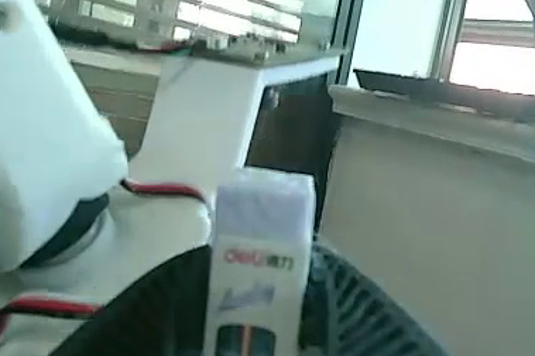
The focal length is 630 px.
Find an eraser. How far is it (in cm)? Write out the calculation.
Position in the image: (253, 324)
Opposite edges: (206, 321), (299, 330)
Size in pixels = √((299 − 206)² + (330 − 321)²) = 93 px
Physical size ≈ 1.6 cm
Depth = focal length × physical size / size in pixels = 630 × 1.6 / 93 = 10.8 cm
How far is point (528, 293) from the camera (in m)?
0.549
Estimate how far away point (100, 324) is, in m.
0.099
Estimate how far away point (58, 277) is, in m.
0.135
